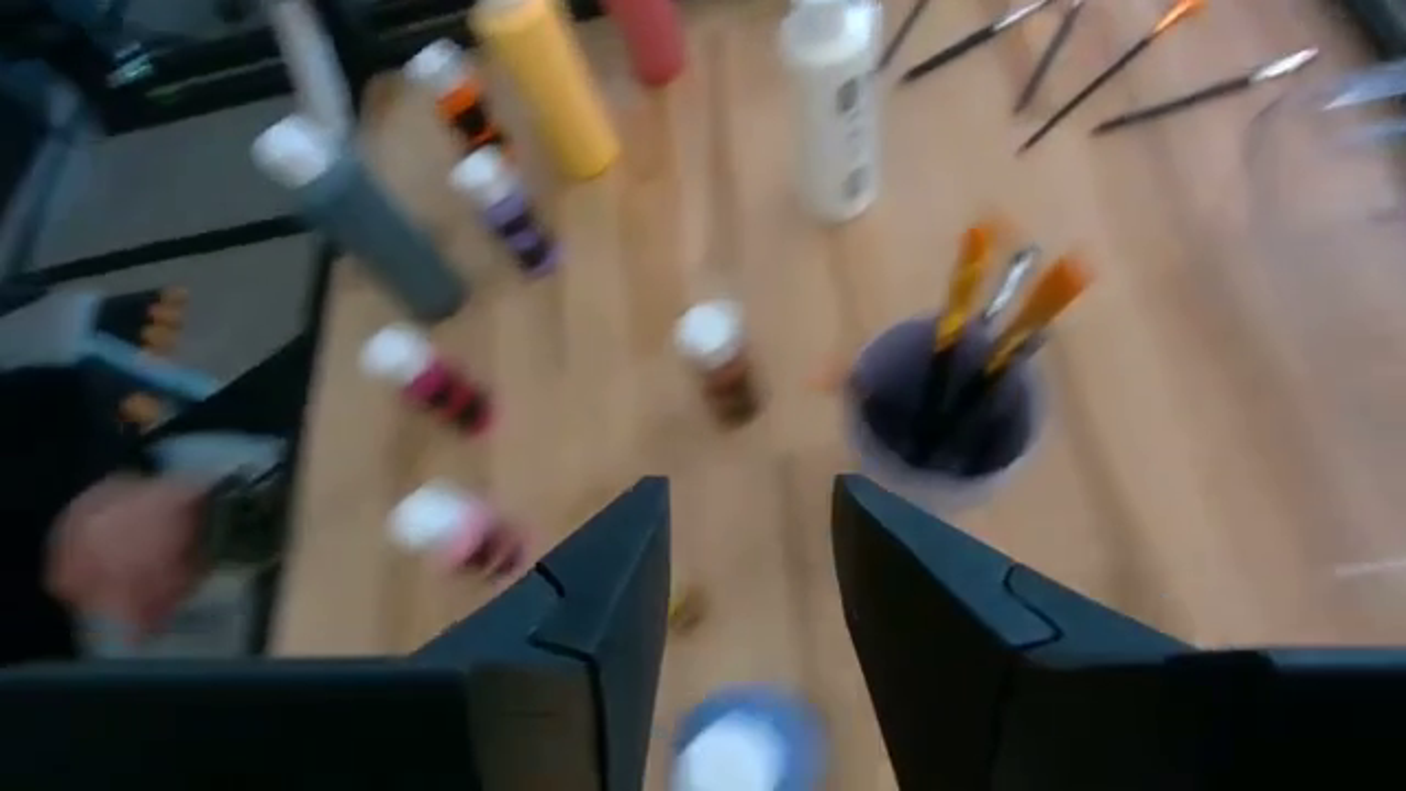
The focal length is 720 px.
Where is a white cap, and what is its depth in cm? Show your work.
Location: (710, 326)
Edge pixels: (705, 301), (712, 369)
Apparent size = sqrt((712 - 705)^2 + (369 - 301)^2) = 68 px
Physical size: about 3.4 cm
Depth = focal length * physical size / apparent size = 720 * 3.4 / 68 = 36.0 cm
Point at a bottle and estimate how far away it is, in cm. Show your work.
Location: (846, 146)
Edge pixels: (796, 110), (877, 110)
Apparent size = 877 - 796 = 81 px
Physical size: about 4.7 cm
Depth = focal length * physical size / apparent size = 720 * 4.7 / 81 = 41.8 cm
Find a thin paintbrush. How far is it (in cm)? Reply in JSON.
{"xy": [1106, 75], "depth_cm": 47.6}
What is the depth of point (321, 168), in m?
0.38
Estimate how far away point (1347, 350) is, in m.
0.38
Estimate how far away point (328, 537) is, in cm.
45.7
